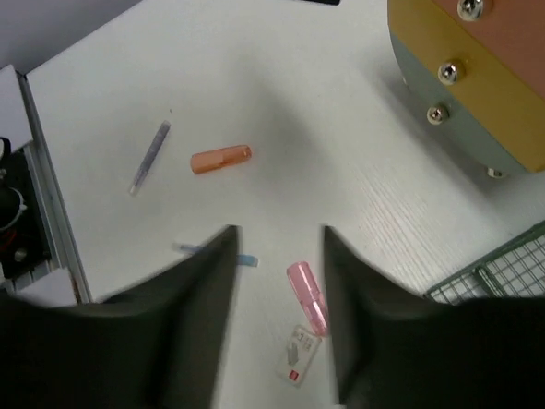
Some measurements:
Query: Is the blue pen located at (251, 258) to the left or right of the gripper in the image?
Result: Left.
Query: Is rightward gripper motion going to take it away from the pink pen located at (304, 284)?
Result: No.
